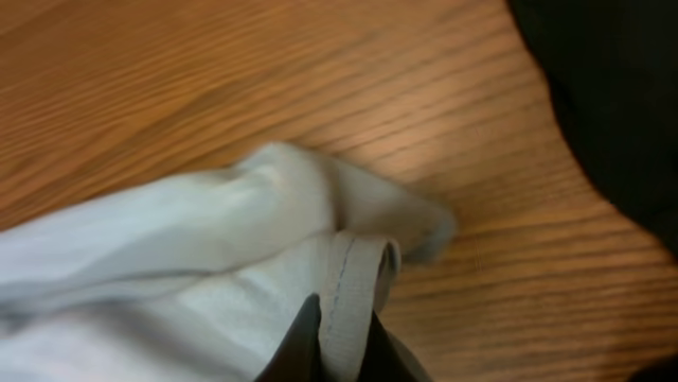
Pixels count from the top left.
* **the spot at <303, 247> depth:** 19 centimetres
* **camera depth of the spot at <497, 353>:** 18 centimetres
* **further back: the spot at <179, 177> or the spot at <605, 259>:** The spot at <179, 177>
* **the spot at <210, 196> camera depth:** 20 centimetres
* **Distance (the spot at <605, 259>, the spot at <303, 247>):** 15 centimetres
* **the spot at <638, 231> z-depth:** 17 centimetres
* **the spot at <463, 97> depth (from camera):** 18 centimetres
